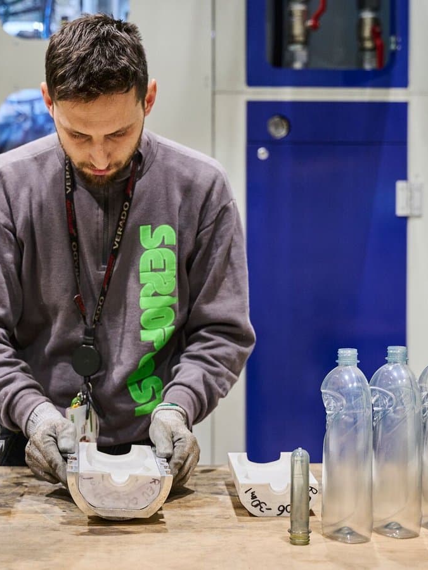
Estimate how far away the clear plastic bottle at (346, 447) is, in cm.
121.3
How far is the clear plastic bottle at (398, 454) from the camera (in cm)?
123.7
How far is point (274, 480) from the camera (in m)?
1.356
